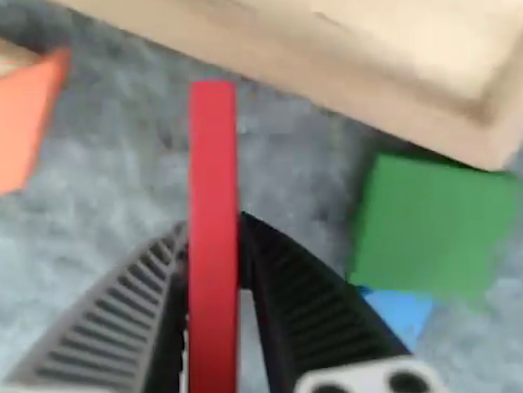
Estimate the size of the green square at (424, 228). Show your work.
Real size: about 3.8 cm
Opposite edges: (357, 218), (500, 241)
Apparent size = sqrt((500 - 357)^2 + (241 - 218)^2) = 145 px
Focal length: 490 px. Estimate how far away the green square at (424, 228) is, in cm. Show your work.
Depth = focal length * real size / apparent size = 490 * 3.8 / 145 = 12.8 cm
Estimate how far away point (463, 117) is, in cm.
11.9
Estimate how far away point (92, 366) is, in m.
0.080
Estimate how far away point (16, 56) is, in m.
0.110
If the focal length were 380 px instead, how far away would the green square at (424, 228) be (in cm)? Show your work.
Depth = focal length * real size / apparent size = 380 * 3.8 / 145 = 10.0 cm
